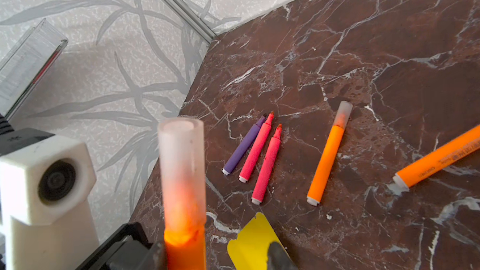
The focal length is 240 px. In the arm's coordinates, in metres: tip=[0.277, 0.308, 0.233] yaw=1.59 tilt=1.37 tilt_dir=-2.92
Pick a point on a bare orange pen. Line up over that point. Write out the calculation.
Bare orange pen: at (466, 146)
Going straight down, the gripper lands at: (211, 252)
Error right in the image ~ 0.113 m
Error up in the image ~ 0.104 m
Image right, in the arm's axes = (cos(yaw), sin(yaw)) = (cos(1.59), sin(1.59)) = (-0.019, 1.000)
Image up, in the arm's axes = (-sin(yaw), cos(yaw)) = (-1.000, -0.019)
Move = error right * image right + error up * image up = 0.113 * (-0.019, 1.000) + 0.104 * (-1.000, -0.019) = (-0.106, 0.111) m
Goal = tip + move = (0.277, 0.308) + (-0.106, 0.111) = (0.171, 0.419) m
Distance to move = sqrt((-0.106)**2 + 0.111**2) = 0.153 m
Lined up before moving (within 0.02 m)? 0.153 >= 0.02, so no
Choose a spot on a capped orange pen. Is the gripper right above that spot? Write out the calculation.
Capped orange pen: at (326, 157)
Going straight down, the gripper lands at: (211, 252)
Error right in the image ~ -0.001 m
Error up in the image ~ 0.152 m
Image right, in the arm's axes = (cos(yaw), sin(yaw)) = (cos(1.59), sin(1.59)) = (-0.019, 1.000)
Image up, in the arm's axes = (-sin(yaw), cos(yaw)) = (-1.000, -0.019)
Move = error right * image right + error up * image up = -0.001 * (-0.019, 1.000) + 0.152 * (-1.000, -0.019) = (-0.152, -0.004) m
Goal = tip + move = (0.277, 0.308) + (-0.152, -0.004) = (0.125, 0.304) m
Distance to move = sqrt((-0.152)**2 + (-0.004)**2) = 0.152 m
Lined up (within 0.02 m)? 0.152 >= 0.02, so no
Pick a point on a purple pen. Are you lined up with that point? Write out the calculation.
Purple pen: at (244, 144)
Going straight down, the gripper lands at: (211, 252)
Error right in the image ~ -0.121 m, ignoring height (the point only appears right of the landing spot because of the viewpoint)
Error up in the image ~ 0.244 m
Image right, in the arm's axes = (cos(yaw), sin(yaw)) = (cos(1.59), sin(1.59)) = (-0.019, 1.000)
Image up, in the arm's axes = (-sin(yaw), cos(yaw)) = (-1.000, -0.019)
Move = error right * image right + error up * image up = -0.121 * (-0.019, 1.000) + 0.244 * (-1.000, -0.019) = (-0.242, -0.126) m
Goal = tip + move = (0.277, 0.308) + (-0.242, -0.126) = (0.035, 0.182) m
Distance to move = sqrt((-0.242)**2 + (-0.126)**2) = 0.273 m
Lined up (within 0.02 m)? 0.273 >= 0.02, so no
